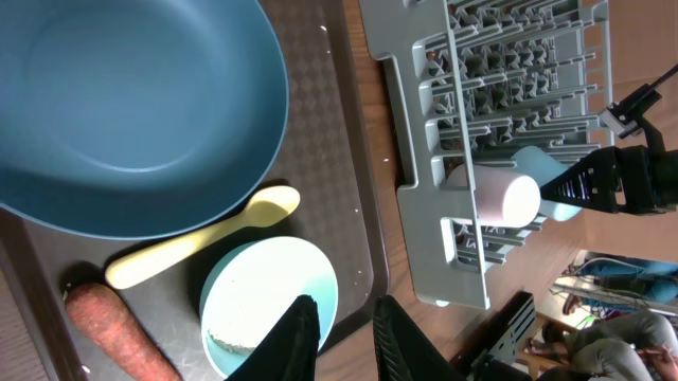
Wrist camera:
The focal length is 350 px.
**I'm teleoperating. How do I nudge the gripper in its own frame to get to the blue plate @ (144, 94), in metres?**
0.144 m left, then 0.025 m up, then 0.185 m forward

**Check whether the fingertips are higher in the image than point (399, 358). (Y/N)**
Y

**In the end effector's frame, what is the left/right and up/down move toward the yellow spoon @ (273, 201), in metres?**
0.060 m left, then 0.072 m down

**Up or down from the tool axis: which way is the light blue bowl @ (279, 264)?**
down

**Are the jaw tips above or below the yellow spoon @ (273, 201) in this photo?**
below

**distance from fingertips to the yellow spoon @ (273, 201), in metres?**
about 0.223 m

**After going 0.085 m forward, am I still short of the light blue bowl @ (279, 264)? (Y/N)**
Y

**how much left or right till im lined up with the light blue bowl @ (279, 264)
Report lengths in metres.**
0.055 m left

